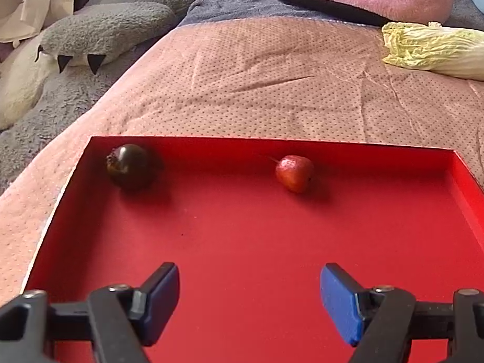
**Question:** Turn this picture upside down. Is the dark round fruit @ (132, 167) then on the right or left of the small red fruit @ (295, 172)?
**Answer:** right

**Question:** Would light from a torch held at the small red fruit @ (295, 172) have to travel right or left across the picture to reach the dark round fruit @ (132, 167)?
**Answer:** left

